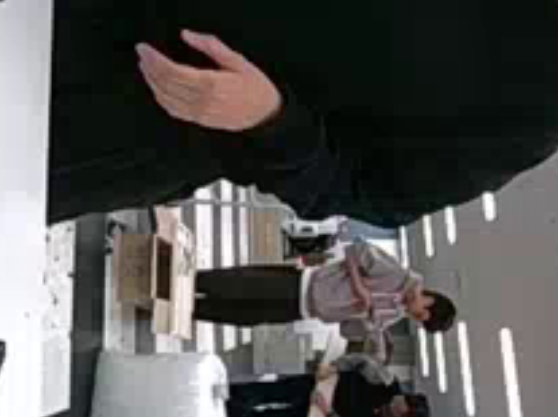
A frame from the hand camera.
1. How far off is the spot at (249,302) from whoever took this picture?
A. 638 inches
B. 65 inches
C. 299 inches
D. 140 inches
D
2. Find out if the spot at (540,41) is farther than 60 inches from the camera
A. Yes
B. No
B
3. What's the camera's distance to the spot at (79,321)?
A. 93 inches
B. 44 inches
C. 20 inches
A
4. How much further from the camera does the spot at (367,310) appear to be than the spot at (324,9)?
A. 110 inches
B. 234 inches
A
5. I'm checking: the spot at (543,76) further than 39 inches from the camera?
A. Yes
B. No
B
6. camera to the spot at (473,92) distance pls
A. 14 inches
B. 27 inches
B
